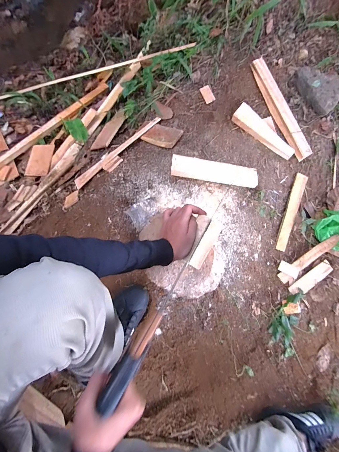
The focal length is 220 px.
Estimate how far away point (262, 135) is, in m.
0.756
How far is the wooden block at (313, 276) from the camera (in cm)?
80.9
